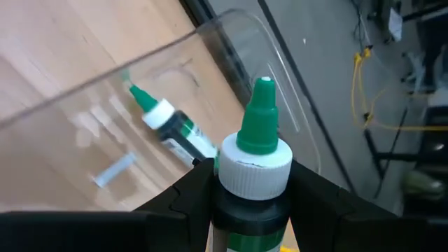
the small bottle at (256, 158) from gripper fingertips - 33 millimetres
